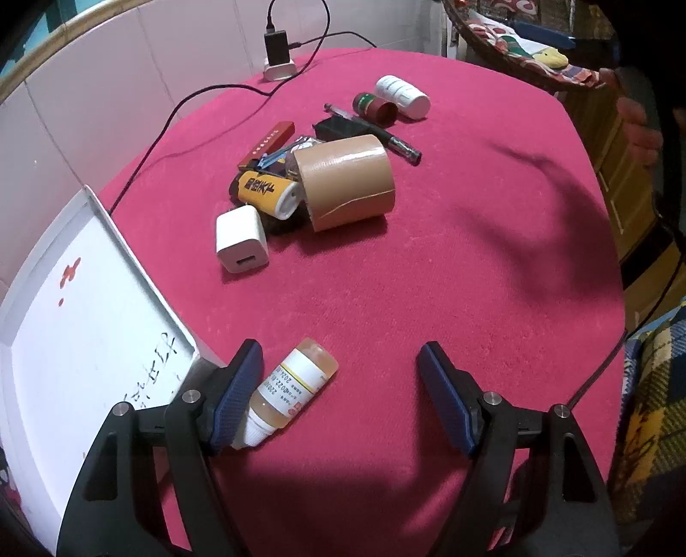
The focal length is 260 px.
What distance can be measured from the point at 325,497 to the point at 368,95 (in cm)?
31.0

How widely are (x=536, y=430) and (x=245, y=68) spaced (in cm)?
62.1

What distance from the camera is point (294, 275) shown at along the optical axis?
0.485 feet

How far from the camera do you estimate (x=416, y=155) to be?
0.19 m

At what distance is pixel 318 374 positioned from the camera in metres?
0.10

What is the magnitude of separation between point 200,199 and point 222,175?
0.105 feet

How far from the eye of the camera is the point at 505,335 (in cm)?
11.8

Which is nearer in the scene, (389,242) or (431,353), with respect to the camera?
(431,353)

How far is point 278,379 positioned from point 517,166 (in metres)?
0.26

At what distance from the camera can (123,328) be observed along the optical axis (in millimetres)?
130

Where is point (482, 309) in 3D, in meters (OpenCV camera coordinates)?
(0.077, 0.015, 0.127)

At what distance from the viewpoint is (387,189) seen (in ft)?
0.46

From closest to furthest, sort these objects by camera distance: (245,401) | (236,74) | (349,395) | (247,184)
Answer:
1. (245,401)
2. (349,395)
3. (247,184)
4. (236,74)

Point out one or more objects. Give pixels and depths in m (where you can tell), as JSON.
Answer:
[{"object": "white charger", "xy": [242, 244], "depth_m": 0.137}, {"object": "pen", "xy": [377, 133]}, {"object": "table", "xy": [471, 279], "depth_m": 0.137}, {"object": "open white box", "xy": [142, 274]}, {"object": "white jar", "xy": [403, 97], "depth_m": 0.215}]

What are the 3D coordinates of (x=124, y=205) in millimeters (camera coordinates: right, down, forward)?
(-243, -86, 216)

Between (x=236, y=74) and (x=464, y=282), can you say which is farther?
(x=236, y=74)

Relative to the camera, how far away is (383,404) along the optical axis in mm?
109

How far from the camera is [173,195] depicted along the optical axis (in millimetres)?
206
